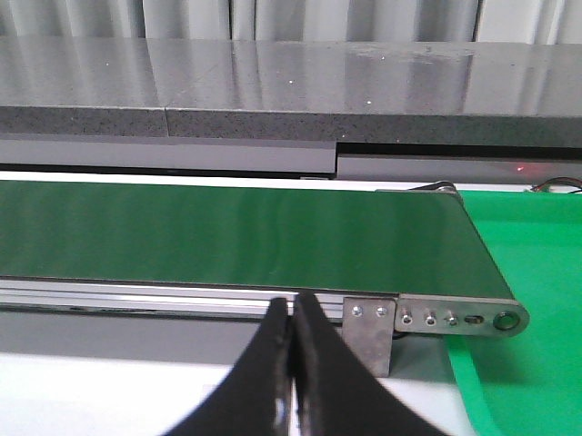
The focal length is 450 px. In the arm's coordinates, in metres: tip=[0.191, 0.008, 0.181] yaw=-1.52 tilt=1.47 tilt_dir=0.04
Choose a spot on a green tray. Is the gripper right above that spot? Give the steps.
Green tray: at (520, 381)
Spot straight below the gripper: below the picture
Gap right in the picture ≈ 0.157 m
Gap up in the picture ≈ 0.132 m
Picture right, in the arm's axes = (cos(yaw), sin(yaw)) = (cos(-1.52), sin(-1.52)) = (0.051, -0.999)
Picture up, in the arm's axes = (-sin(yaw), cos(yaw)) = (0.999, 0.051)
Move = gap right × picture right + gap up × picture up = 0.157 × (0.051, -0.999) + 0.132 × (0.999, 0.051) = (0.140, -0.150) m
Goal = tip + move = (0.191, 0.008) + (0.140, -0.150) = (0.331, -0.142) m
Distance to move = √(0.140² + (-0.150)²) = 0.205 m
Lined up (within 0.02 m)? 0.205 ≥ 0.02, so no
